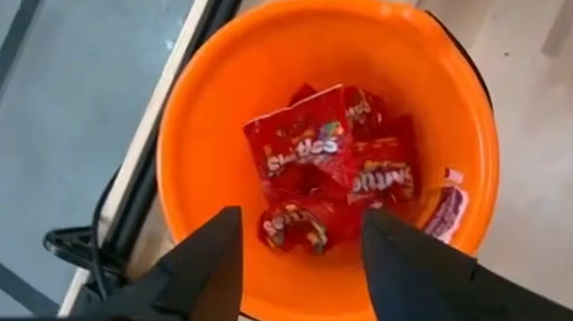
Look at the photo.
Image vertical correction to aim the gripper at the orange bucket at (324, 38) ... up
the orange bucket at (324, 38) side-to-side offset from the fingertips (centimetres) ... right by 2.3
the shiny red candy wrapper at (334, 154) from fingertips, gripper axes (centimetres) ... right by 3.2, then down by 3.9, then forward by 15.5
